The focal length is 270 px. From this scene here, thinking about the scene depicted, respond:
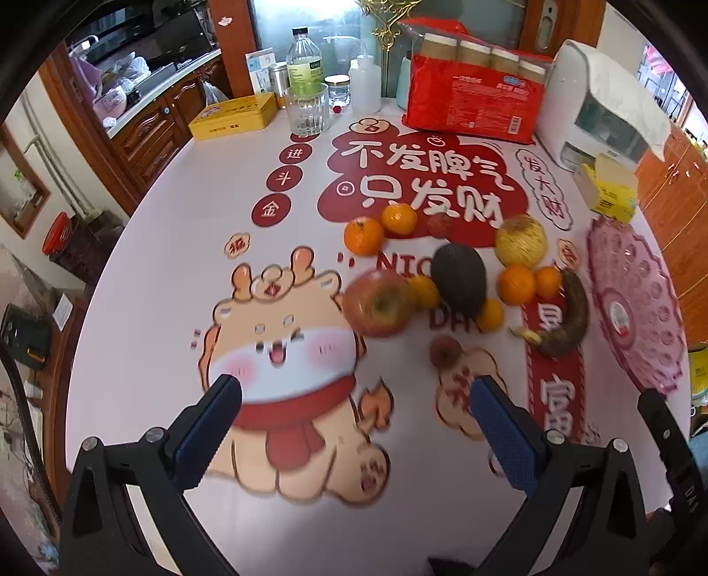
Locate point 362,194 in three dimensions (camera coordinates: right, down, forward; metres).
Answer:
(0.014, -0.144, 0.352)

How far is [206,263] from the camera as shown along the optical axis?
0.313m

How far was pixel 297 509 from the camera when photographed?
0.197 meters

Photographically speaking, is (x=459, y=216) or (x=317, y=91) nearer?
(x=459, y=216)

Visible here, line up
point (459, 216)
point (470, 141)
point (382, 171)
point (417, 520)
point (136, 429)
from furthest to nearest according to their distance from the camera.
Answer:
point (470, 141), point (382, 171), point (459, 216), point (136, 429), point (417, 520)

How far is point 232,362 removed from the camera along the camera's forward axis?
10.21 inches

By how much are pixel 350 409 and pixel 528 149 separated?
590mm

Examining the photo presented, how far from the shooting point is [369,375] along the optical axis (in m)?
0.252

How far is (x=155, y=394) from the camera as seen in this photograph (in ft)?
0.795

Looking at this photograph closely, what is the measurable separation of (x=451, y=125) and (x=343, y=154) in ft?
0.705

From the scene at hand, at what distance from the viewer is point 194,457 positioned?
0.220 feet

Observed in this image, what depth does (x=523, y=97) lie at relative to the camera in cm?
32.5

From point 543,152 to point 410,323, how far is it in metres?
0.523

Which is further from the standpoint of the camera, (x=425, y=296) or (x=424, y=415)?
(x=425, y=296)

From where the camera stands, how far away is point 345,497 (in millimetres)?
203

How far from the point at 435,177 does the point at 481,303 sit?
8.89 inches

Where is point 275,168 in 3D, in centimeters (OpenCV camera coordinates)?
(-12.4, -21.1, 38.7)
